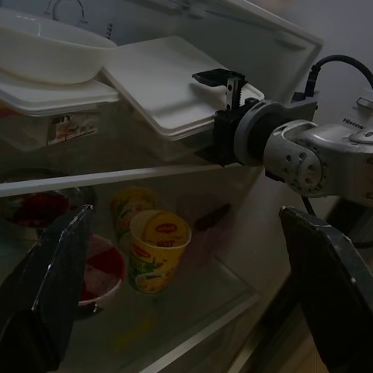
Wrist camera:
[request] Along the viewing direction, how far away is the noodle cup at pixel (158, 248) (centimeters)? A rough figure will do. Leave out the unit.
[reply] 40
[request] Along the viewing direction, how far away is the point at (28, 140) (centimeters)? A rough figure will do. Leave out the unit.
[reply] 31
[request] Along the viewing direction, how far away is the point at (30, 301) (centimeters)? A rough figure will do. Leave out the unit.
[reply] 6
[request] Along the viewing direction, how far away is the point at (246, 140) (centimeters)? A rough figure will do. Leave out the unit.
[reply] 31
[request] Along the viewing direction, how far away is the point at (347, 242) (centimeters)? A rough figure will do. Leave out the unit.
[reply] 8
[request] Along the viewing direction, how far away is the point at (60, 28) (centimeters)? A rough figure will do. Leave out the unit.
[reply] 39
